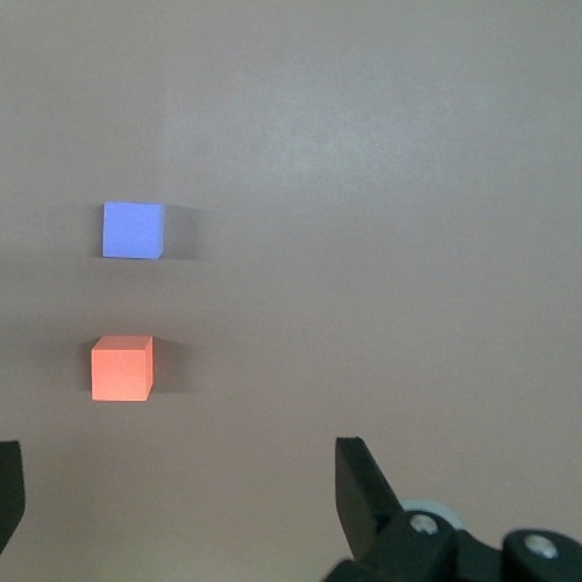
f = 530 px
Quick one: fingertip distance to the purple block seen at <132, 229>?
43.1 centimetres
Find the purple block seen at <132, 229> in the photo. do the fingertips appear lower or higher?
lower
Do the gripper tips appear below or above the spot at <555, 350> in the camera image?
below
